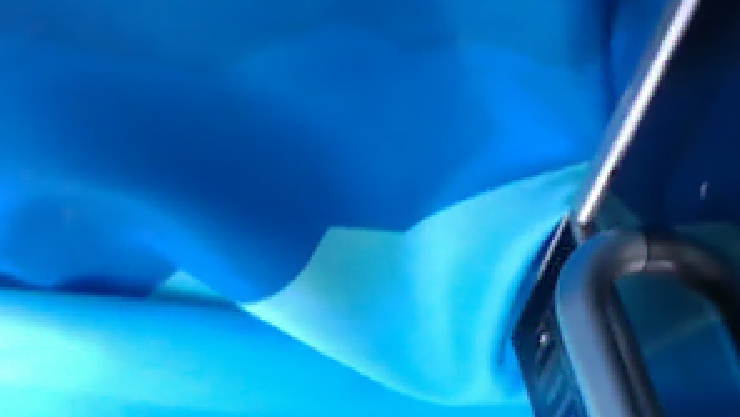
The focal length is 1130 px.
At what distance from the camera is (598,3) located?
0.32 m

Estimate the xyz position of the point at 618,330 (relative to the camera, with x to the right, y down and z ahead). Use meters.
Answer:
(0.065, 0.032, 0.291)

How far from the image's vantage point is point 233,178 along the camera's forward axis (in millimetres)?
367

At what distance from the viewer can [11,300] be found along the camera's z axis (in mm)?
392

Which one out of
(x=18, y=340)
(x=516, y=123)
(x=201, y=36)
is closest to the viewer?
(x=201, y=36)

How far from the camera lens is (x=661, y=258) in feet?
1.02

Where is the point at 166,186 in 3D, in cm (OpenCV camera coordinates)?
(-6.2, -0.7, 36.2)

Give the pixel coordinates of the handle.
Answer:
[668,343]

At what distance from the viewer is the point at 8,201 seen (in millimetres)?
351

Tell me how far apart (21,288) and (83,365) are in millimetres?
41

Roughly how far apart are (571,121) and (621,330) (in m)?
0.09

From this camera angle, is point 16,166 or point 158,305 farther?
point 158,305

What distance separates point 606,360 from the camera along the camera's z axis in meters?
0.28

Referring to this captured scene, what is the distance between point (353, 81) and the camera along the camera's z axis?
348mm

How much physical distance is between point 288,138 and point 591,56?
3.87 inches

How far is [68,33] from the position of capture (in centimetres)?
32.1

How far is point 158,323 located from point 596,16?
0.635 feet

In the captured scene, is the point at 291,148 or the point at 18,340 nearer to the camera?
the point at 291,148
